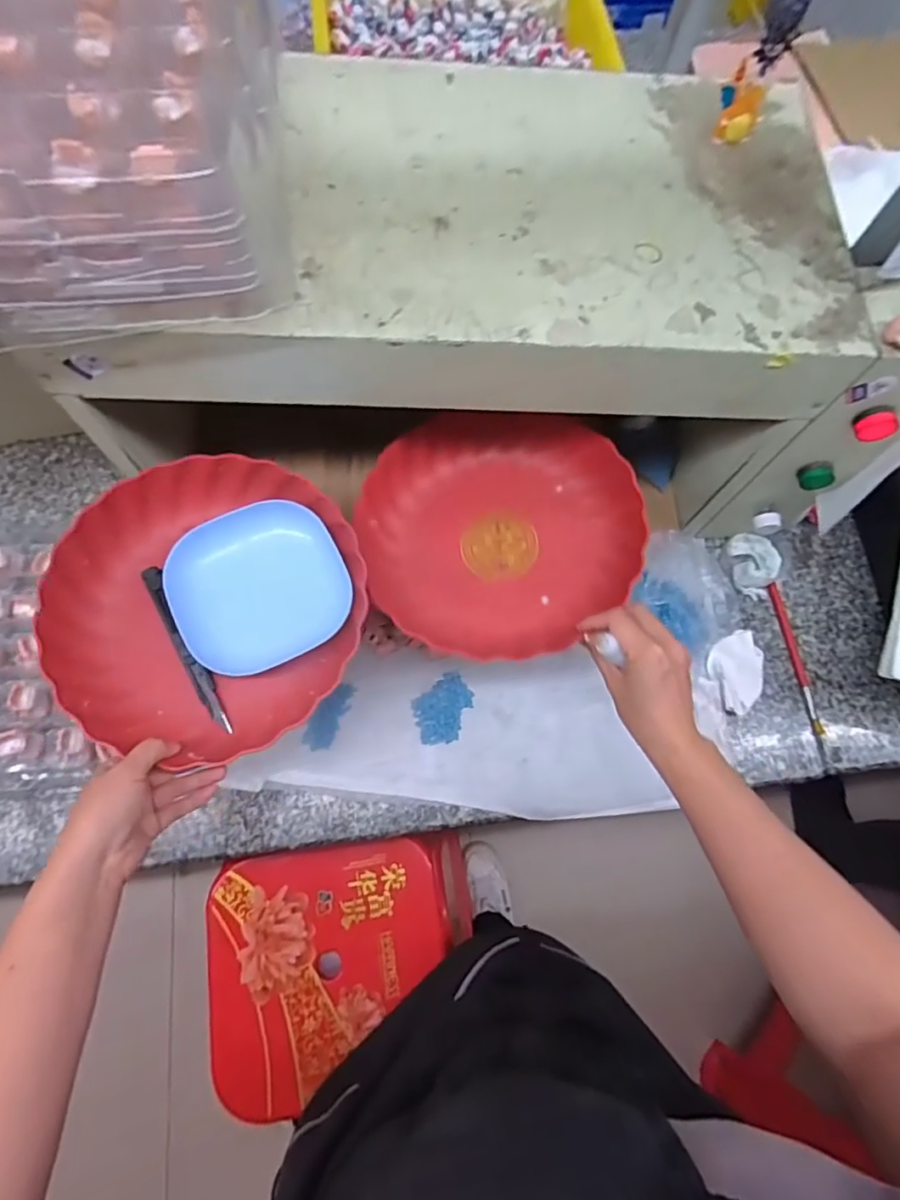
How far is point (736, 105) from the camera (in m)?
0.423
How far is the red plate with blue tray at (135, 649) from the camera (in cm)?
47.2
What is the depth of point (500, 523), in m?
0.480
